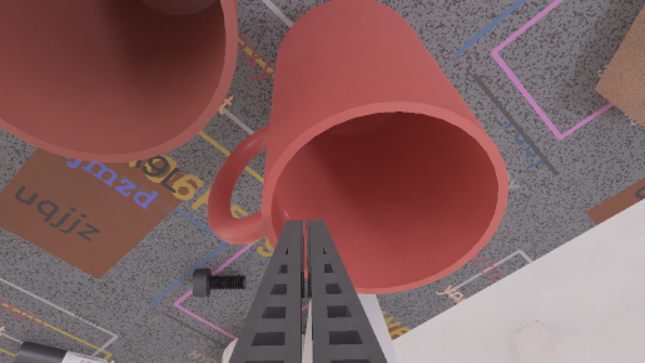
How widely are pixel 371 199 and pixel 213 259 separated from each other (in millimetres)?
150

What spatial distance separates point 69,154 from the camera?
5.07 inches

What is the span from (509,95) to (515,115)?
1.4 centimetres

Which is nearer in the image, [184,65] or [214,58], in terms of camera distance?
[214,58]

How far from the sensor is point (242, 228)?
164 mm

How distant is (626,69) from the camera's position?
225mm

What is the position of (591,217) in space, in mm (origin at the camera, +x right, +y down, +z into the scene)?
(174, 23, 300)

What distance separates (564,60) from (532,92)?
0.068 feet

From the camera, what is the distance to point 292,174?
0.19 m

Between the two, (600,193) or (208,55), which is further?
(600,193)

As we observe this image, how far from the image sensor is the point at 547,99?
0.25 m

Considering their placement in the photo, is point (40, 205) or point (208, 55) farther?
point (40, 205)

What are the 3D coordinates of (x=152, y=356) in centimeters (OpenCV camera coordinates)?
(-14.1, 14.4, 36.8)

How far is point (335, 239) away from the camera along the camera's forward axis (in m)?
0.18

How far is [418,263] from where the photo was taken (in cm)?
16.6

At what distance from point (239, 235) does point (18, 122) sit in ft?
0.26

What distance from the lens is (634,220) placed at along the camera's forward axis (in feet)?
4.08
